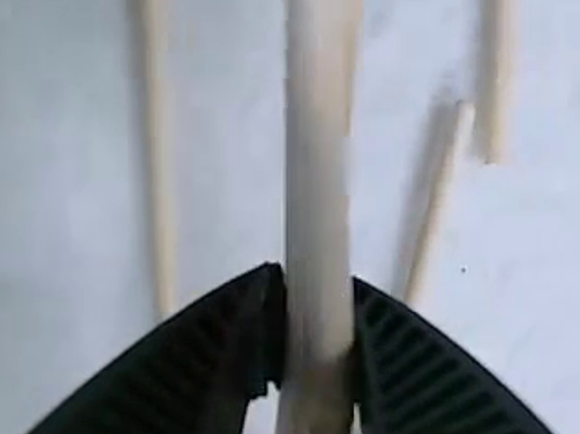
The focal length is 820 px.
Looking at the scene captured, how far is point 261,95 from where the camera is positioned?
0.19m

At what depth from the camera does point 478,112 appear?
0.19 meters

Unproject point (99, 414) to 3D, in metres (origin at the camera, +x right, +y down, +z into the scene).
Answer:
(-0.023, 0.024, 0.102)

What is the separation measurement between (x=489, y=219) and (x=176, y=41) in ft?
0.27

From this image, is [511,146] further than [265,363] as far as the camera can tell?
Yes

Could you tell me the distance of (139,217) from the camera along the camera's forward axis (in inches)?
7.53

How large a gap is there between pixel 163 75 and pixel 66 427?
0.10 m

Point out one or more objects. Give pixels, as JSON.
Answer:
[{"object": "held chopstick", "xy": [309, 84]}]

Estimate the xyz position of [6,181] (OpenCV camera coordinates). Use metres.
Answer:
(-0.063, -0.008, 0.189)

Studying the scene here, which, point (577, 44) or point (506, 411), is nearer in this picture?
point (506, 411)

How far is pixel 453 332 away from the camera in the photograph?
195mm

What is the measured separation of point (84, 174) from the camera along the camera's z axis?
7.46 inches

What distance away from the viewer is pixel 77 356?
19.7 cm

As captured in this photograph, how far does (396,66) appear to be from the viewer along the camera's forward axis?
184mm

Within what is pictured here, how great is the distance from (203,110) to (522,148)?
2.91 inches

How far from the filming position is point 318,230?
127 mm

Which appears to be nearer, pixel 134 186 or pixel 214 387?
pixel 214 387
